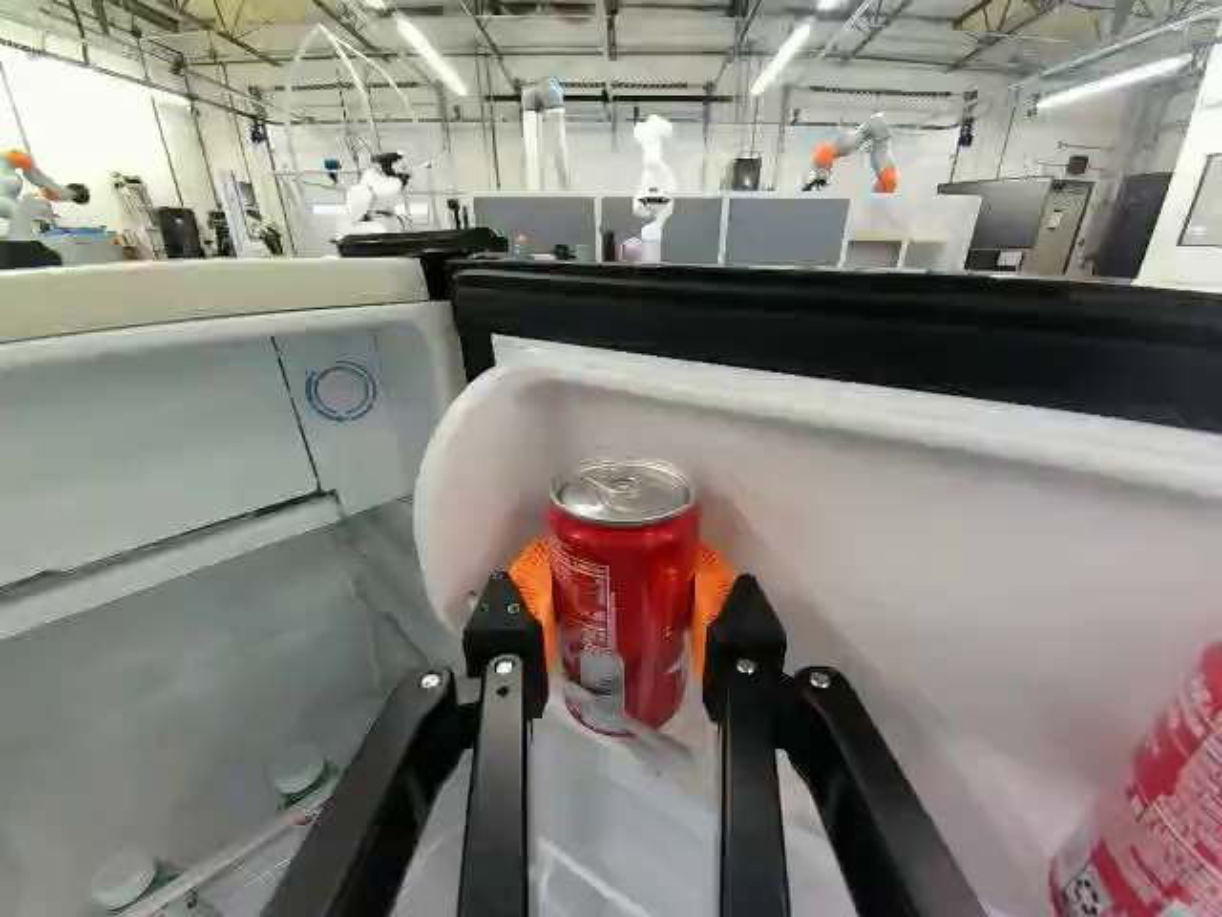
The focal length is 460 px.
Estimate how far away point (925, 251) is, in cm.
324.5
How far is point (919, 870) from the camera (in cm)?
8.1
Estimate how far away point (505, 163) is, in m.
7.002
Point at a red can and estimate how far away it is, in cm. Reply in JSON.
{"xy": [621, 514], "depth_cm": 16.1}
